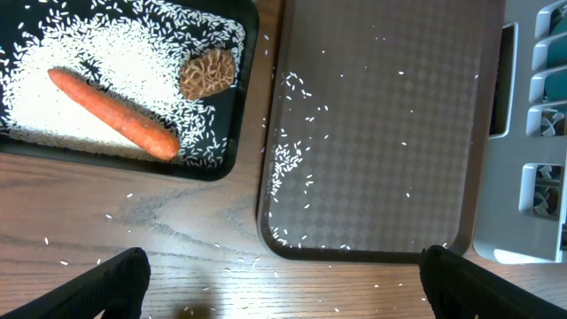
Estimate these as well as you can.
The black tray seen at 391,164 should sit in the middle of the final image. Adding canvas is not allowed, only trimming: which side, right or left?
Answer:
left
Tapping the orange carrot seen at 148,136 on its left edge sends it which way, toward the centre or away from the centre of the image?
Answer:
toward the centre
